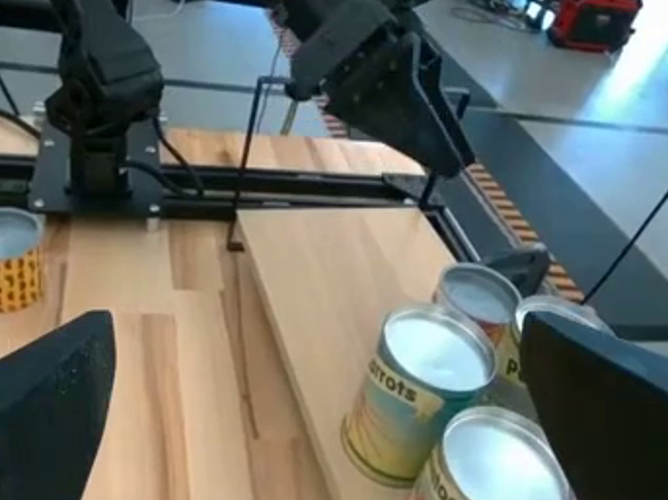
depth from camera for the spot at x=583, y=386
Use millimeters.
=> roughly 94 mm
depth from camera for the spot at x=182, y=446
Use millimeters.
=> roughly 441 mm
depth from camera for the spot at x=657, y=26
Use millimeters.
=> roughly 5039 mm
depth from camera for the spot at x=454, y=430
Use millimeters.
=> roughly 333 mm
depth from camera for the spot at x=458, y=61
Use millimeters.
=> roughly 3619 mm
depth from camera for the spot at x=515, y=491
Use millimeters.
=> roughly 315 mm
